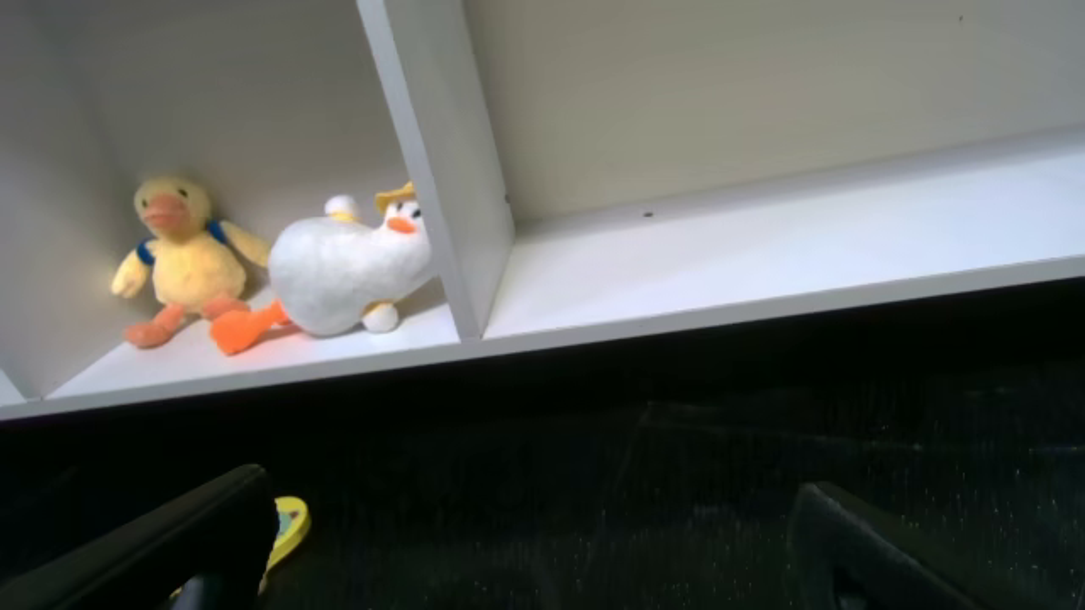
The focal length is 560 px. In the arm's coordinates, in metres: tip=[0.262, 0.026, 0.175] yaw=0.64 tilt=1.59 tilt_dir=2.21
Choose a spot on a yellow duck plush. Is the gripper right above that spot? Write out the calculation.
Yellow duck plush: at (187, 260)
Spot straight below the gripper: below the picture
Offset right in the picture ≈ -0.290 m
Offset up in the picture ≈ 0.314 m
Picture right, in the arm's axes = (cos(yaw), sin(yaw)) = (cos(0.64), sin(0.64)) = (0.802, 0.597)
Picture up, in the arm's axes = (-sin(yaw), cos(yaw)) = (-0.597, 0.802)
Move = offset right × picture right + offset up × picture up = -0.290 × (0.802, 0.597) + 0.314 × (-0.597, 0.802) = (-0.420, 0.079) m
New position = tip + move = (0.262, 0.026) + (-0.420, 0.079) = (-0.158, 0.105) m
Distance to move = √((-0.420)² + 0.079²) = 0.427 m
Lined up (within 0.02 m)? 0.427 ≥ 0.02, so no
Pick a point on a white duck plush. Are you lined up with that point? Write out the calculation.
White duck plush: at (348, 268)
Spot straight below the gripper: below the picture
Offset right in the picture ≈ -0.130 m
Offset up in the picture ≈ 0.232 m
Picture right, in the arm's axes = (cos(yaw), sin(yaw)) = (cos(0.64), sin(0.64)) = (0.802, 0.597)
Picture up, in the arm's axes = (-sin(yaw), cos(yaw)) = (-0.597, 0.802)
Move = offset right × picture right + offset up × picture up = -0.130 × (0.802, 0.597) + 0.232 × (-0.597, 0.802) = (-0.243, 0.108) m
New position = tip + move = (0.262, 0.026) + (-0.243, 0.108) = (0.019, 0.134) m
Distance to move = √((-0.243)² + 0.108²) = 0.266 m
Lined up (within 0.02 m)? 0.266 ≥ 0.02, so no
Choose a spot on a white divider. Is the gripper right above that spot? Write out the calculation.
White divider: at (416, 27)
Spot straight below the gripper: below the picture
Offset right in the picture ≈ -0.051 m
Offset up in the picture ≈ 0.241 m
Picture right, in the arm's axes = (cos(yaw), sin(yaw)) = (cos(0.64), sin(0.64)) = (0.802, 0.597)
Picture up, in the arm's axes = (-sin(yaw), cos(yaw)) = (-0.597, 0.802)
Move = offset right × picture right + offset up × picture up = -0.051 × (0.802, 0.597) + 0.241 × (-0.597, 0.802) = (-0.185, 0.163) m
New position = tip + move = (0.262, 0.026) + (-0.185, 0.163) = (0.077, 0.189) m
Distance to move = √((-0.185)² + 0.163²) = 0.247 m
Lined up (within 0.02 m)? 0.247 ≥ 0.02, so no
